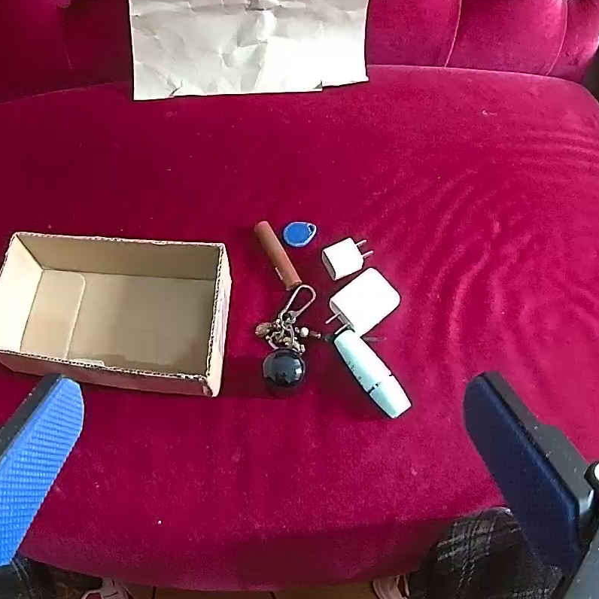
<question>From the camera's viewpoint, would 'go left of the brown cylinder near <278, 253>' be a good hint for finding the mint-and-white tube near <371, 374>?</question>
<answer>No</answer>
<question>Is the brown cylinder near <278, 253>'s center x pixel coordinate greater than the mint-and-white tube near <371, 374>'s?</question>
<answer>No</answer>
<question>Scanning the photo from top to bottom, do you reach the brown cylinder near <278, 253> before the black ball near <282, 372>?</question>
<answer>Yes</answer>
